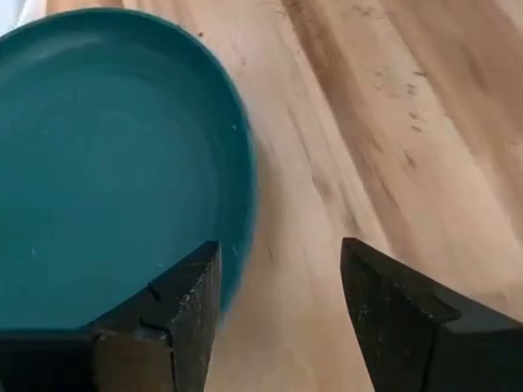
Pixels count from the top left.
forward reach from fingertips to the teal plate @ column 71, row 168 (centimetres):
8.0
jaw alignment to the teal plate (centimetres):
10.0 to the left and 0.3 up
